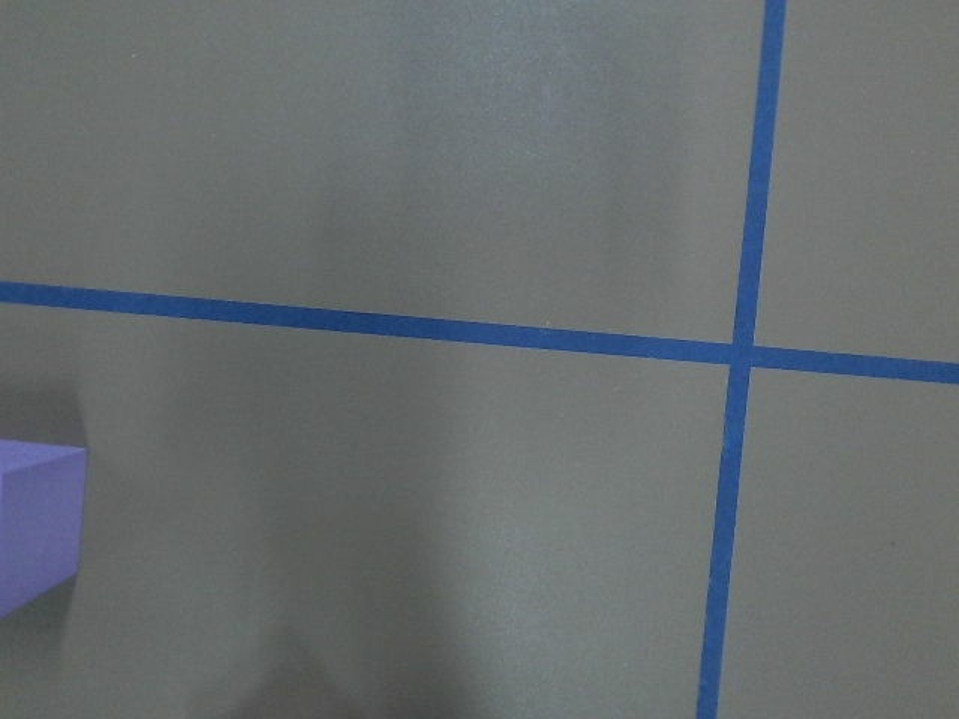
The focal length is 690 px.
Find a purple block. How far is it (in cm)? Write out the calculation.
Pixel: (41, 475)
Edges: (43, 445), (43, 592)
Span in the image = 592 - 445 = 147 px
True span ~ 6.5 cm
Depth = focal length * true span / span in the image = 690 * 6.5 / 147 = 30.5 cm
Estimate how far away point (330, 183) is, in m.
0.330
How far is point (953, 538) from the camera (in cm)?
33.3
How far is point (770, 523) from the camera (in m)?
0.333
